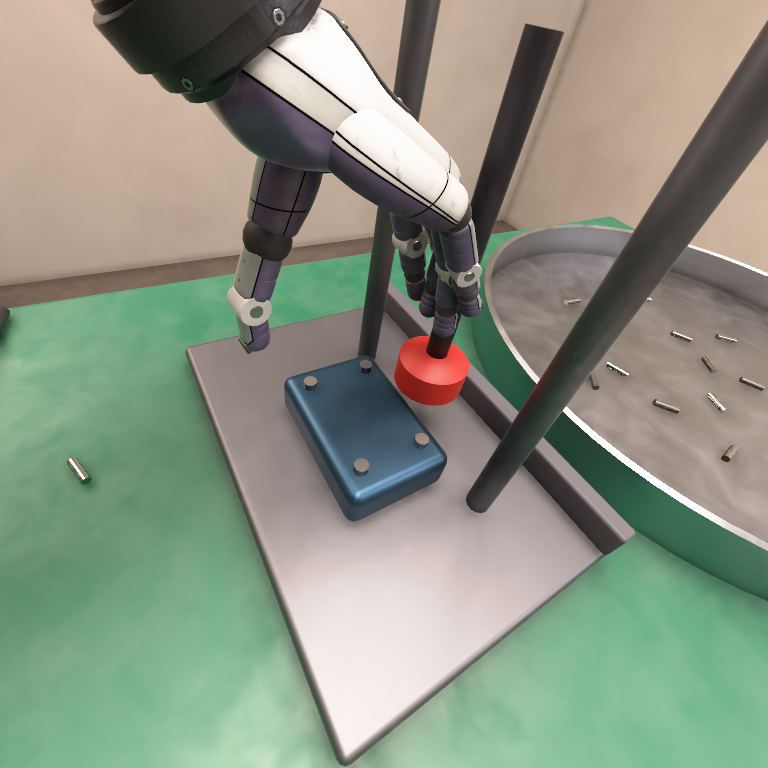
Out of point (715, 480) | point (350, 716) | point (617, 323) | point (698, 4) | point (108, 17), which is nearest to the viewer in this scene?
point (108, 17)

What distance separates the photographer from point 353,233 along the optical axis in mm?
2142

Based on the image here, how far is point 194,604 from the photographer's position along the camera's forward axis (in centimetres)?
23.1

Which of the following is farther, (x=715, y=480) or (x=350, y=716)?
(x=715, y=480)

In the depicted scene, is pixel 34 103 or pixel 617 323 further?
pixel 34 103

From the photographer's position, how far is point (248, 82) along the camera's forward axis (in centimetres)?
10.4

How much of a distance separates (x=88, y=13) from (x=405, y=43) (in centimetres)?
157.9

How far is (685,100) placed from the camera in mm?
1702

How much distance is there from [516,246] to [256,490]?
0.490 m

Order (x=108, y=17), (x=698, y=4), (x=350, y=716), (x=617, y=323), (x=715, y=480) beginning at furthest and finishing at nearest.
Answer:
(x=698, y=4), (x=715, y=480), (x=350, y=716), (x=617, y=323), (x=108, y=17)

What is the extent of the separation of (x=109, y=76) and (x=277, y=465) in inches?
64.84

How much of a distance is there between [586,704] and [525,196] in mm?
2787

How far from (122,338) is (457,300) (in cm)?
33.0

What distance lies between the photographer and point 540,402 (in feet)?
0.650

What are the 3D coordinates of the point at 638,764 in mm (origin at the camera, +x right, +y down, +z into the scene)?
(139, 208, 212)

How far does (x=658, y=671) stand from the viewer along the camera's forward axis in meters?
0.244

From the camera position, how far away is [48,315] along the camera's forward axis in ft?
1.235

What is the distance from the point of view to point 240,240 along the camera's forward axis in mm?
1841

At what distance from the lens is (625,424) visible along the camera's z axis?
1.262 feet

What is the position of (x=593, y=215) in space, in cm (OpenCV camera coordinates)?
(117.7, -94.7, 217.4)

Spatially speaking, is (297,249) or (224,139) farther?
(297,249)

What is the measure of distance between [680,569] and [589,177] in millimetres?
2419

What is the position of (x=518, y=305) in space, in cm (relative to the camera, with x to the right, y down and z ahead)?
(17.7, -10.3, 50.9)
